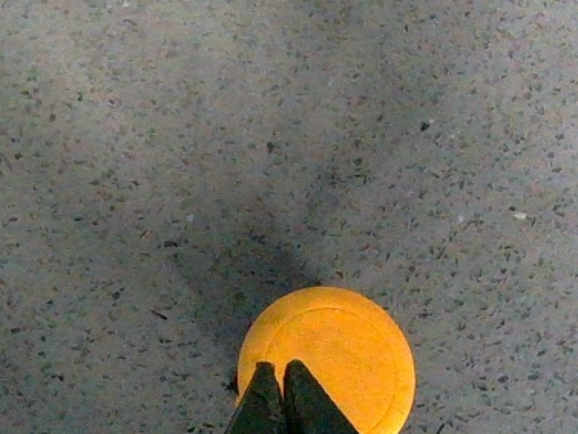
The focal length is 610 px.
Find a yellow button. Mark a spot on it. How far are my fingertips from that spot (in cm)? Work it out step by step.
Where the fingertips would meet: at (279, 380), depth ≈ 10.0 cm
Yellow button: at (348, 342), depth ≈ 12.1 cm
Ahead = object depth - fingertip depth = 12.1 - 10.0 = 2.1 cm
Right of the fingertips ≈ 1.5 cm
Down from the fingertips ≈ -0.3 cm
Distance = √(ahead² + right² + down²) = √(2.1² + 1.5² + (-0.3)²) = 2.6 cm
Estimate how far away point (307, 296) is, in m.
0.12
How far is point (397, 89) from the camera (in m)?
0.21
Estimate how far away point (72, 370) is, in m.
0.19
